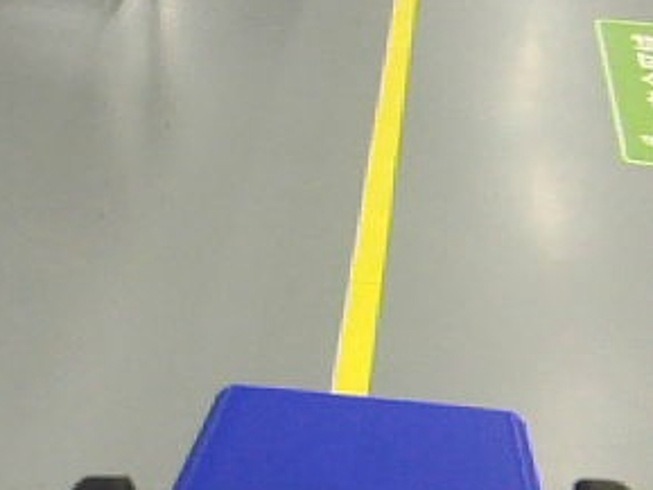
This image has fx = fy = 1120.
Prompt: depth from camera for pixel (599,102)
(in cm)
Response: approximately 248.6 cm

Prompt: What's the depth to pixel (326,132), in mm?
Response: approximately 2299 mm

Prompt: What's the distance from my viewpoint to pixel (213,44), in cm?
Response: approximately 261.8 cm

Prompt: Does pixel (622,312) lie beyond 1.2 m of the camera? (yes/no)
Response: yes

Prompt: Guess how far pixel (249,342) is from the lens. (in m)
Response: approximately 1.717 m

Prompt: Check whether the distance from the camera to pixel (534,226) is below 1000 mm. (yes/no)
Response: no

